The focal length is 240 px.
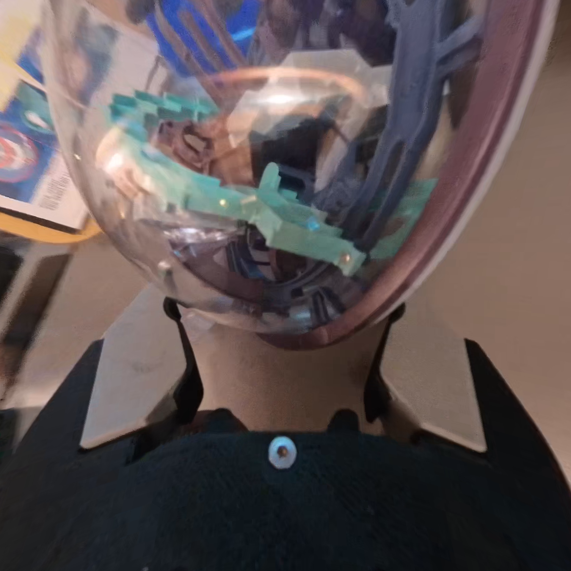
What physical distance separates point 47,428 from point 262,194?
7.7cm

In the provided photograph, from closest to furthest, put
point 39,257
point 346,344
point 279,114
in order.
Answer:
point 279,114 → point 346,344 → point 39,257

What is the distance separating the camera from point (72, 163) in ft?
0.238

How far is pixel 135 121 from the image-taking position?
62mm

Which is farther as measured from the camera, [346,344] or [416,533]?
[346,344]

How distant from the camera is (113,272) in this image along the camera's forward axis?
298 mm

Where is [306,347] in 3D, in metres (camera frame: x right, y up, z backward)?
(0.008, -0.024, -0.093)

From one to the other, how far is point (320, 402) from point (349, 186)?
5.06 inches

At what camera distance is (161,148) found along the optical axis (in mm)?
62

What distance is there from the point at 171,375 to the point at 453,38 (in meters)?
0.101

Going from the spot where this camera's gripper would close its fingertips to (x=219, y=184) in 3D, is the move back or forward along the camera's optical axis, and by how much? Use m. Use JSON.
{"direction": "back", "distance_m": 0.086}

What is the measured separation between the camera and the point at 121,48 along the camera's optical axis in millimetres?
61

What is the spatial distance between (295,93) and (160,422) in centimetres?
8.9

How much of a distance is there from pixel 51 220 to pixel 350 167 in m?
0.322

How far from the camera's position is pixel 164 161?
62 millimetres

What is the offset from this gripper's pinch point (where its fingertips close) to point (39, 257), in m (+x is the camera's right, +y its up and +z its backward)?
(-0.433, 0.034, -0.270)

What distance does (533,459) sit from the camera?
52 millimetres

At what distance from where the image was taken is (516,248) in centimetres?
12.8

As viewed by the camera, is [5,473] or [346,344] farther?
[346,344]

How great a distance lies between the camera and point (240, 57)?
0.059m

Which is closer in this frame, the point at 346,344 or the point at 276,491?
the point at 276,491

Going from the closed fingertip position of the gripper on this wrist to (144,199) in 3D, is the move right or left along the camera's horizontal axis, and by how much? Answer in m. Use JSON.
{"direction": "left", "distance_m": 0.037}

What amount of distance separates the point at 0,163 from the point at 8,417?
0.272 metres

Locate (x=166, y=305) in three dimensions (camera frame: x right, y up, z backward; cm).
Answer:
(-4.8, -0.8, -9.7)

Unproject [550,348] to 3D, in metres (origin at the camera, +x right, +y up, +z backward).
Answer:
(0.122, -0.029, -0.110)

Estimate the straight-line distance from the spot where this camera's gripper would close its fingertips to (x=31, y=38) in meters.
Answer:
0.385

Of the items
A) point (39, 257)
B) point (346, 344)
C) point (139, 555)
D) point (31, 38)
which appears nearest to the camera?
point (139, 555)
